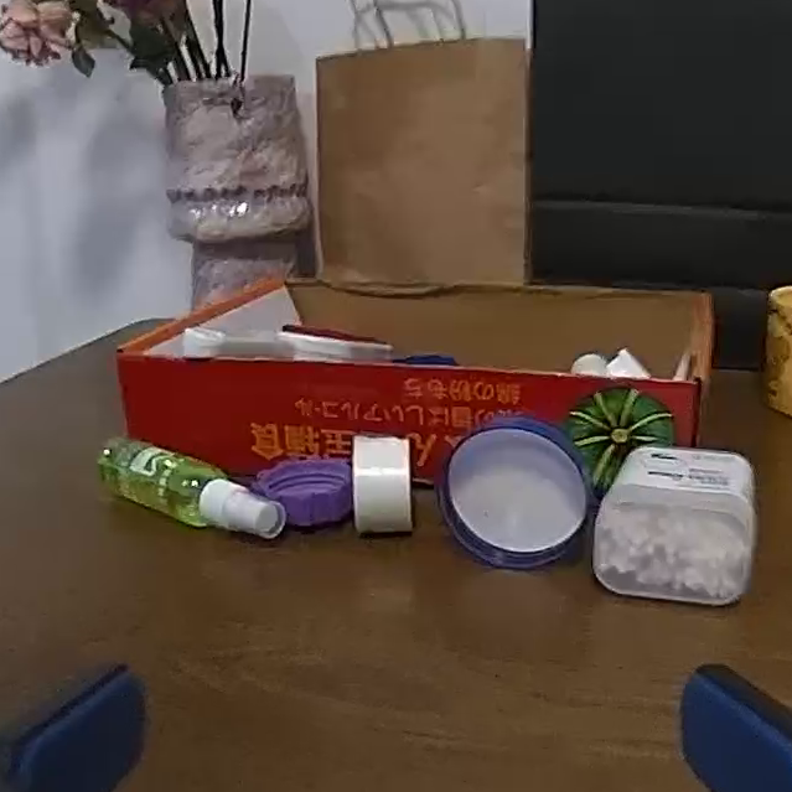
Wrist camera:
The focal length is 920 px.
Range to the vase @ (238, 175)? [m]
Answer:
The camera is 0.781 metres from the vase @ (238, 175).
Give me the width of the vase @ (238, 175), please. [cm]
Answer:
That'd be about 12.8 centimetres.
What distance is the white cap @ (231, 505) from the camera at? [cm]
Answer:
I'd estimate 43.7 centimetres.
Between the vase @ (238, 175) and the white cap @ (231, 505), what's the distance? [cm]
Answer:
Around 44.5 centimetres.
